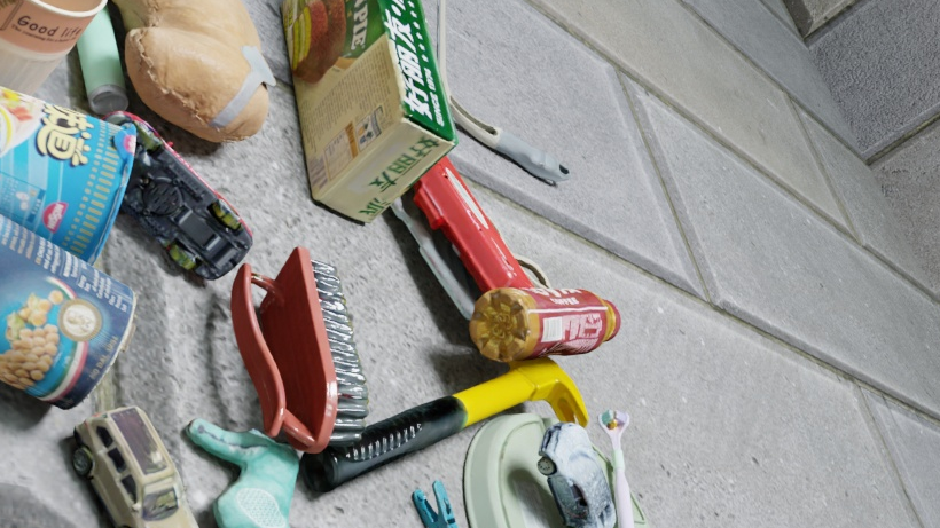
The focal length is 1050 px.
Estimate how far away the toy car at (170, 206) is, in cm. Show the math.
Edge pixels: (105, 118), (244, 258)
Physical span across the line of sight: about 12.7 cm
Span in pixels = sqrt((244 - 105)^2 + (258 - 118)^2) = 197 px
Depth = focal length * physical span / span in pixels = 1050 * 12.7 / 197 = 67.7 cm
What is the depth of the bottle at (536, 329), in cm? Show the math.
Edge pixels: (469, 322), (620, 322)
Physical span across the line of sight: about 12.5 cm
Span in pixels = 620 - 469 = 151 px
Depth = focal length * physical span / span in pixels = 1050 * 12.5 / 151 = 86.9 cm
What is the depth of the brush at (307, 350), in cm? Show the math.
Edge pixels: (292, 249), (347, 445)
Physical span across the line of sight: about 12.9 cm
Span in pixels = sqrt((347 - 292)^2 + (445 - 249)^2) = 204 px
Depth = focal length * physical span / span in pixels = 1050 * 12.9 / 204 = 66.4 cm
